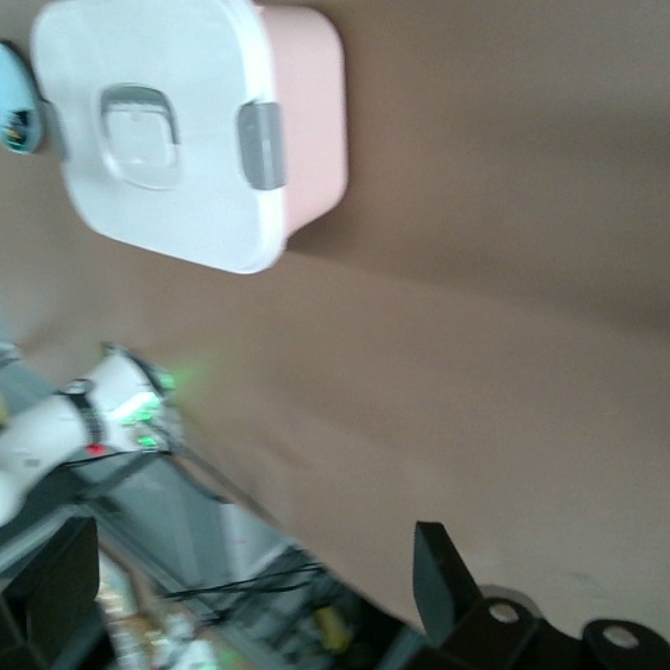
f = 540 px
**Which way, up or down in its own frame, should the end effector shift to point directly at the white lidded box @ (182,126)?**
up

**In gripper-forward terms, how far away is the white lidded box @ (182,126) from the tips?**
33.9 centimeters

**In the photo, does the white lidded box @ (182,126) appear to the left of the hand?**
yes

